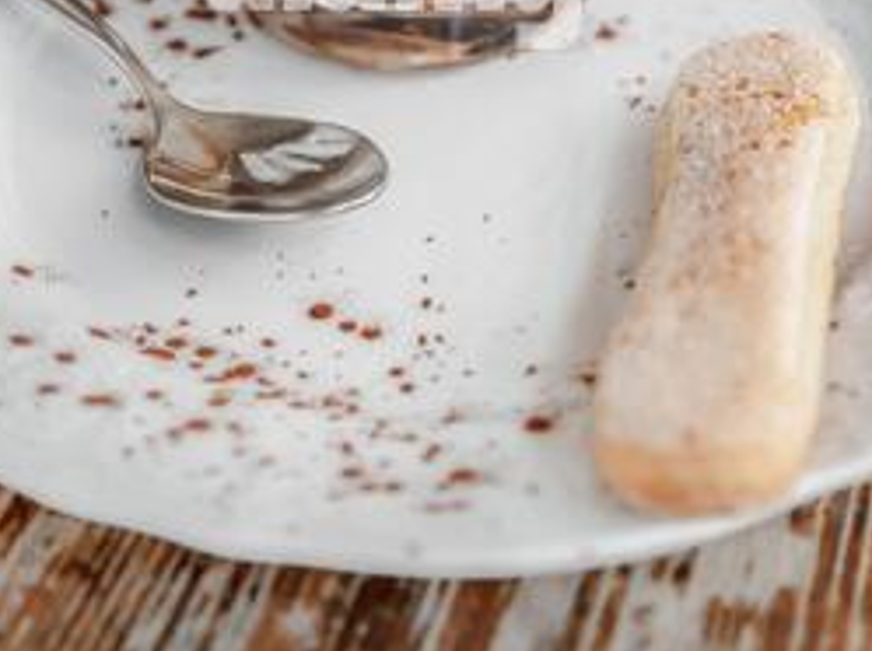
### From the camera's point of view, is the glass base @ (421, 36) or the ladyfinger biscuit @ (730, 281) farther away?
glass base

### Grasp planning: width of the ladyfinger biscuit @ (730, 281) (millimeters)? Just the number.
26

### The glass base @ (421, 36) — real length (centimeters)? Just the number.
5.2

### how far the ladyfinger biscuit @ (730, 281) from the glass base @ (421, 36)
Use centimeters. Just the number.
9.4

